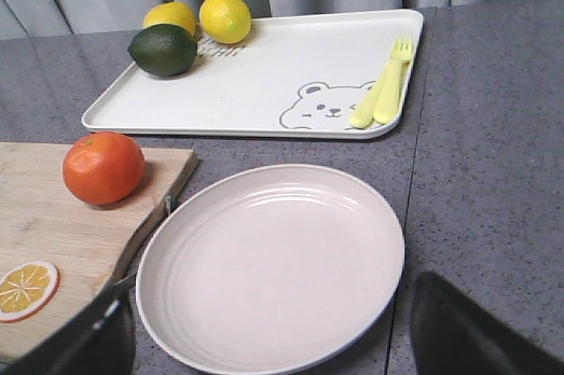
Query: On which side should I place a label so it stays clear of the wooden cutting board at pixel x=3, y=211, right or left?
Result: right
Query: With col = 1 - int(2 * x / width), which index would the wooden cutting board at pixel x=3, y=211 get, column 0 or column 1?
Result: column 1
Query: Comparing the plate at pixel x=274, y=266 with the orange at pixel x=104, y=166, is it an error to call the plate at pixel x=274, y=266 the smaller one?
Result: yes
